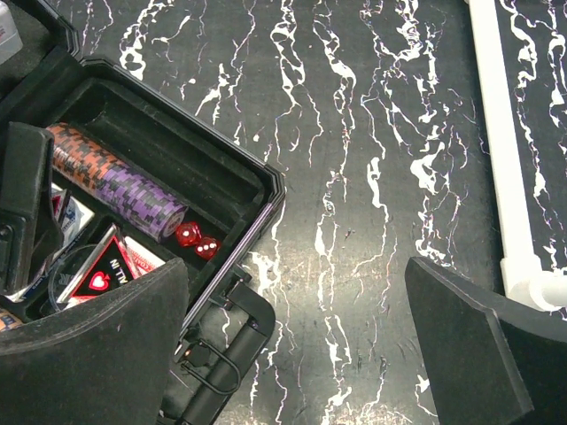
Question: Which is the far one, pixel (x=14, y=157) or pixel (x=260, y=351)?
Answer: That's pixel (x=260, y=351).

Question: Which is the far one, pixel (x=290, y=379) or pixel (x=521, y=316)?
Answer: That's pixel (x=290, y=379).

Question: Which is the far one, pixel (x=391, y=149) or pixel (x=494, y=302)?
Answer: That's pixel (x=391, y=149).

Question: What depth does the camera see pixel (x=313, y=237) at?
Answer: Roughly 36.6 cm from the viewpoint.

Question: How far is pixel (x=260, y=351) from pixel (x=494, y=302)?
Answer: Close to 26.6 cm.

